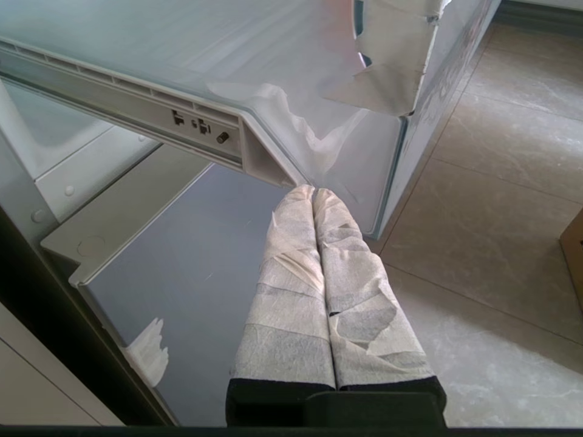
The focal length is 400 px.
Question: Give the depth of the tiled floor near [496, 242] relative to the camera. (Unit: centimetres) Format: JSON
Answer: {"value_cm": 133}

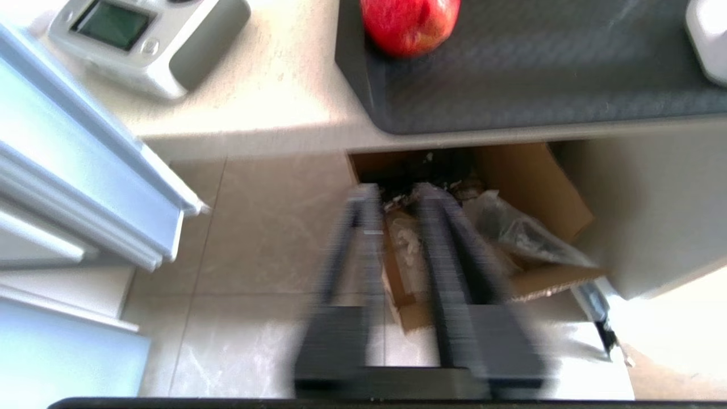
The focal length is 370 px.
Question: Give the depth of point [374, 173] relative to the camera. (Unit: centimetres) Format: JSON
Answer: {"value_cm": 123}

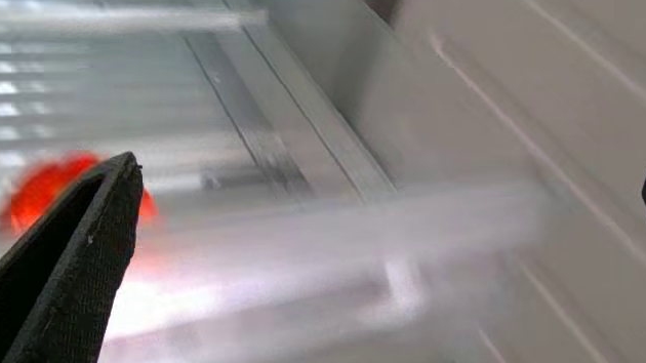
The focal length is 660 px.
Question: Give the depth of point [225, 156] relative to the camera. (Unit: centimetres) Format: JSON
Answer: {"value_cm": 51}

